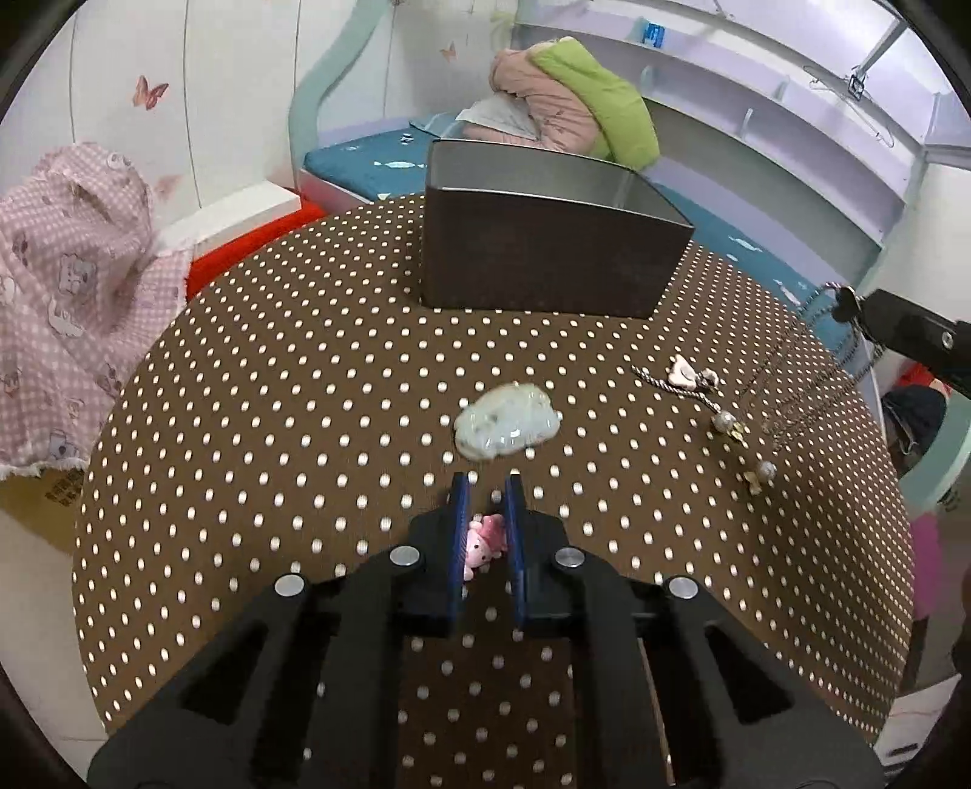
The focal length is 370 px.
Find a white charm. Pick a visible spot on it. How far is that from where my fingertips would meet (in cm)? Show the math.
Where the fingertips would meet: at (485, 487), depth ≈ 13.1 cm
White charm: at (514, 417), depth ≈ 14.9 cm
Forward = object depth - fingertip depth = 14.9 - 13.1 = 1.8 cm
Right of the fingertips ≈ 1.1 cm
Down from the fingertips ≈ -2.4 cm
Straight-line distance = √(forward² + right² + down²) = √(1.8² + 1.1² + (-2.4)²) = 3.2 cm
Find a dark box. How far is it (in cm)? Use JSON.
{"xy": [524, 228], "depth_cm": 16.0}
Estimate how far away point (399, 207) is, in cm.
26.5
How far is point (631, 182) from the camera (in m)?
0.22
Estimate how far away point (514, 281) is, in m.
0.18
